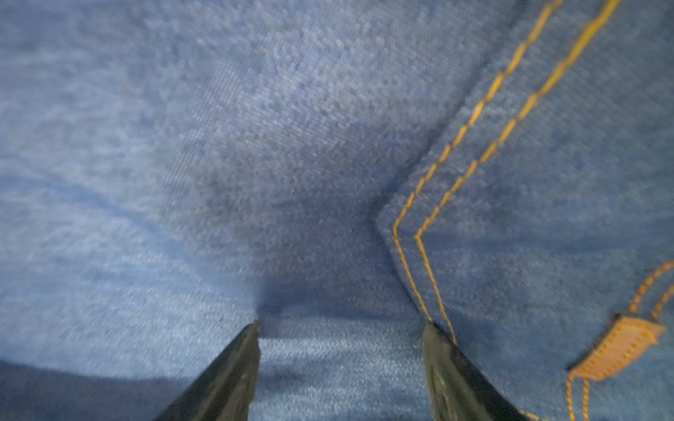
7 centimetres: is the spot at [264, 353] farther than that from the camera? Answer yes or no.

Yes.

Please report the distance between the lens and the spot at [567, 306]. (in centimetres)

Estimated at 8.4 centimetres.

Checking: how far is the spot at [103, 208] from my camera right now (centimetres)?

Estimated at 7.9 centimetres.

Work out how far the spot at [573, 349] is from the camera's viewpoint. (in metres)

Somewhere near 0.090 metres.

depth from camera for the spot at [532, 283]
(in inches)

About 3.3 inches.

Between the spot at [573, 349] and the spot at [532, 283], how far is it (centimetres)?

Just about 3.5 centimetres.

